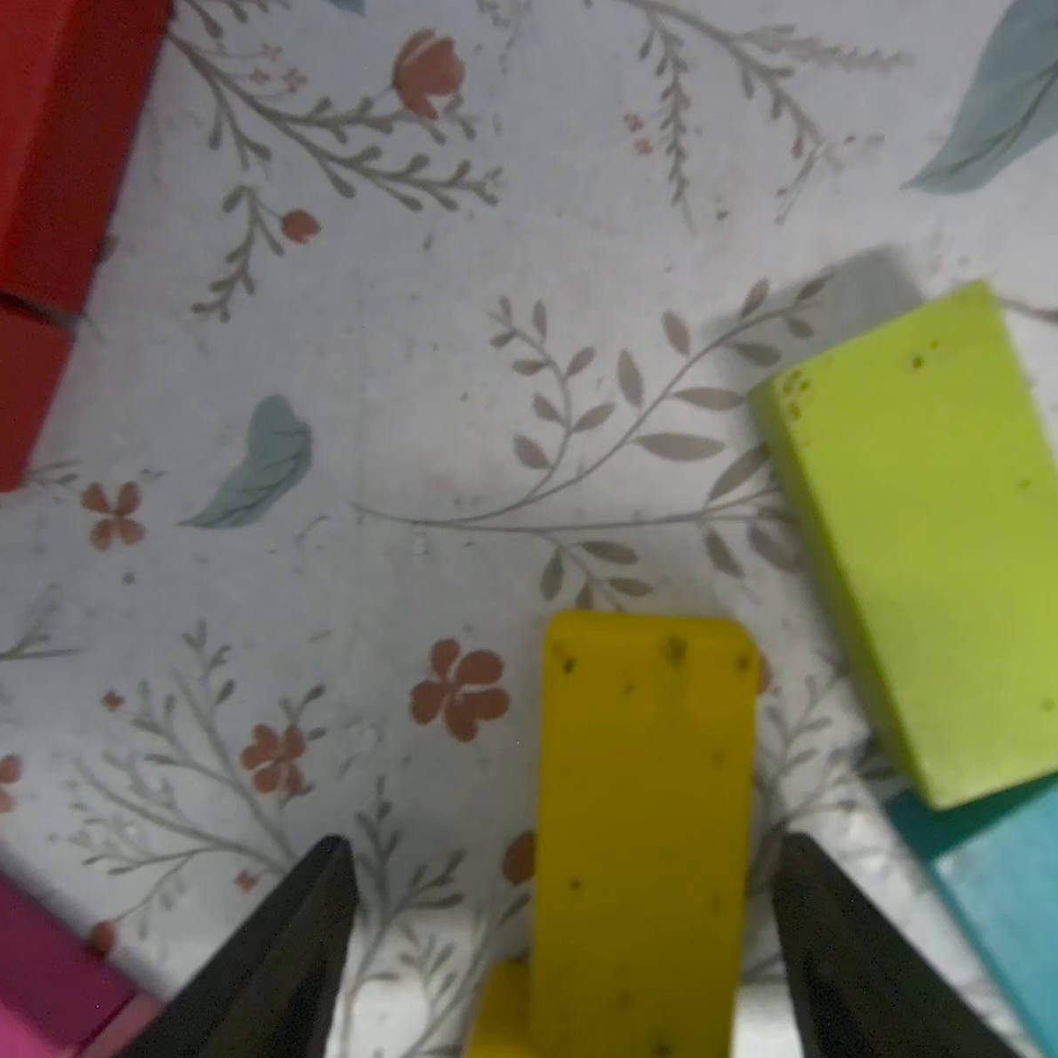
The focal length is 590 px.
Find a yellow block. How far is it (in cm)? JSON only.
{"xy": [651, 685], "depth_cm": 8.1}
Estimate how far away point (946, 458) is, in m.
0.077
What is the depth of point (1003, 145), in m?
0.086
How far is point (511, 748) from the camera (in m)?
0.100
